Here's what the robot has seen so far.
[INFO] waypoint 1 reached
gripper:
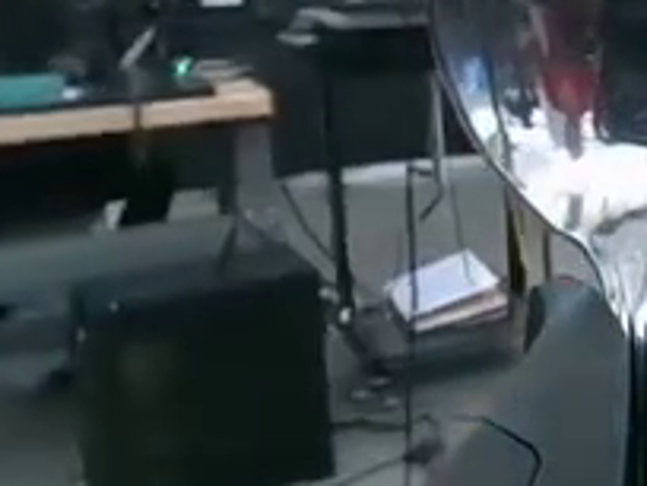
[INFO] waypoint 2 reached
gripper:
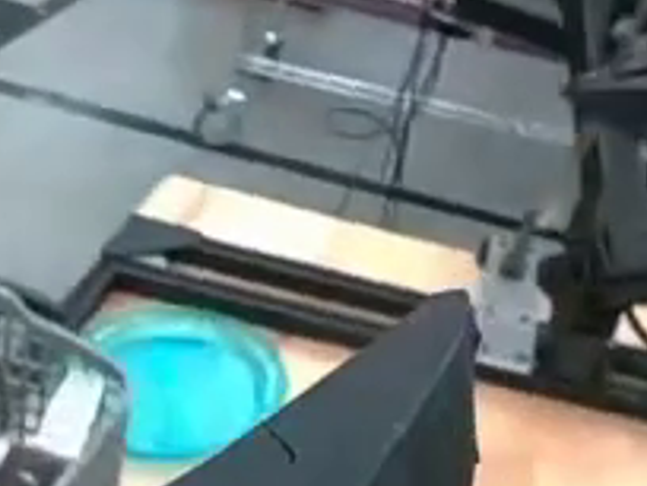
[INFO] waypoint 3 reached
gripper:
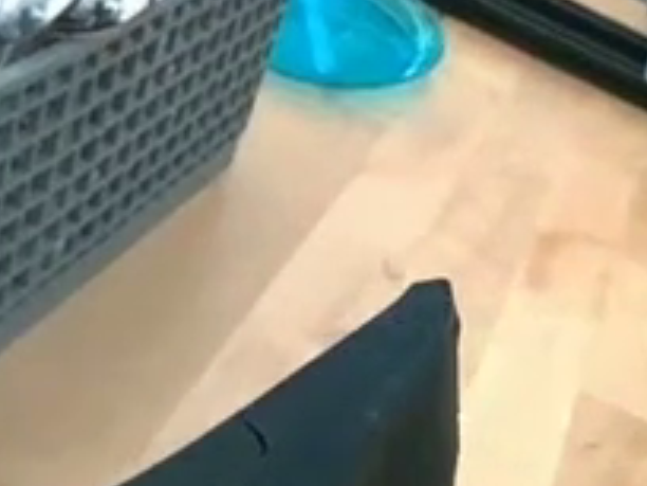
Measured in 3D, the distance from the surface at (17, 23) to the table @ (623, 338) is 0.3 meters.
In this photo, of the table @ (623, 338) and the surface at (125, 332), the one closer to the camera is the surface at (125, 332).
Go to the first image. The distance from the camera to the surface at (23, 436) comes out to 2.7 meters.
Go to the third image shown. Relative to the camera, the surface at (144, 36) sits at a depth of 0.4 meters.
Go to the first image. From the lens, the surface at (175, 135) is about 2.4 meters away.
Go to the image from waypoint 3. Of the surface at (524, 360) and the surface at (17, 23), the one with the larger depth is the surface at (524, 360).
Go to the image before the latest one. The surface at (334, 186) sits 2.6 meters from the camera.
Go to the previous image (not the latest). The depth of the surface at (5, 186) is 2.5 meters.
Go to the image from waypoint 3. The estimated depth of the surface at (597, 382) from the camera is 0.5 meters.
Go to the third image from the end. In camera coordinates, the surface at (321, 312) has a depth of 2.3 meters.
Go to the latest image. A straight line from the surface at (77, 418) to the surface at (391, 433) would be 0.3 meters long.
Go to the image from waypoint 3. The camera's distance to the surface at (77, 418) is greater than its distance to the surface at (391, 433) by 0.3 meters.
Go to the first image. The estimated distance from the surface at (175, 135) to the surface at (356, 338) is 0.7 meters.
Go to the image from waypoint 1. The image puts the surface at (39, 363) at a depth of 2.5 meters.
